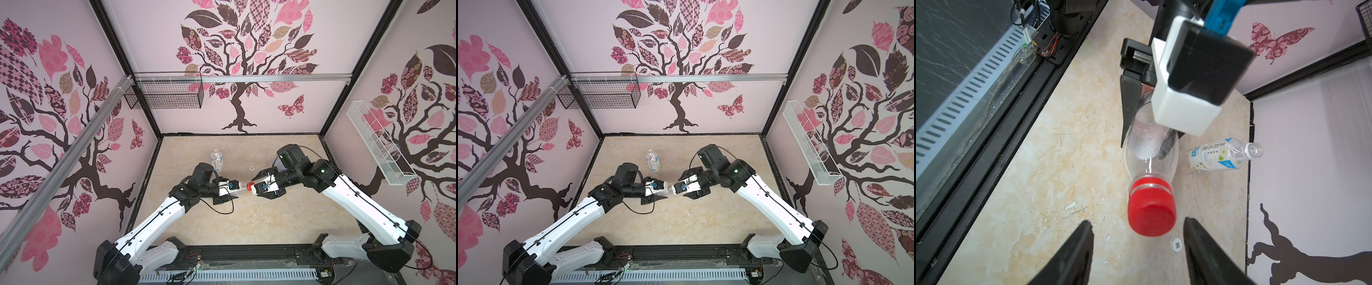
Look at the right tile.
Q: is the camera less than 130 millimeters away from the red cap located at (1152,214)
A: Yes
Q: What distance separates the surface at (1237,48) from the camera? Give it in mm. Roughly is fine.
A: 64 millimeters
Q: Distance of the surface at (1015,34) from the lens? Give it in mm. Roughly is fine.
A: 351 millimeters
